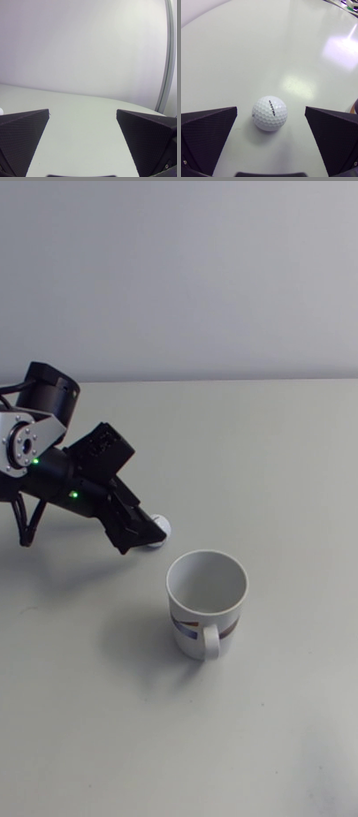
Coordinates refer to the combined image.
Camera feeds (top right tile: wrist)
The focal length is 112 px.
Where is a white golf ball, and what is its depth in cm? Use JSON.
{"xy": [270, 113], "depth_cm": 11.4}
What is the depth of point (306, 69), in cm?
20.4
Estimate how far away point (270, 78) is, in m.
0.187
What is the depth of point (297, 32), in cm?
27.7
